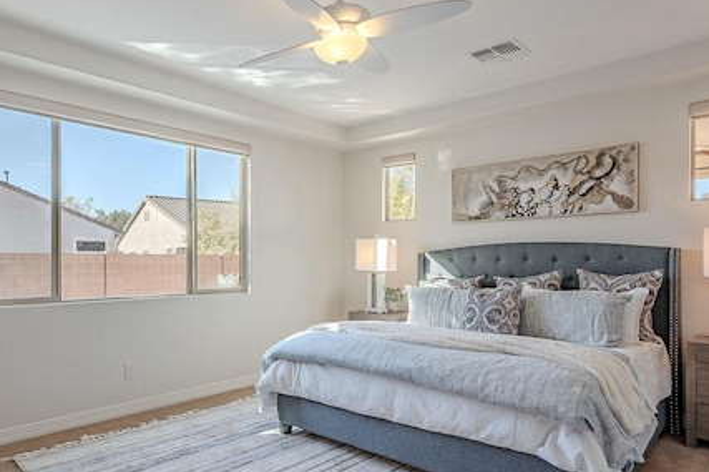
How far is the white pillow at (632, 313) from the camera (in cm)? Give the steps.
Endpoints: (629, 290), (636, 344)
Actual size ≈ 35.7 cm
Size in the image = √((636 − 629)² + (344 − 290)²) = 54 px
Focal length ≈ 510 px
Distance from the camera = focal length × actual size ÷ size in the image = 510 × 35.7 ÷ 54 = 337.2 cm
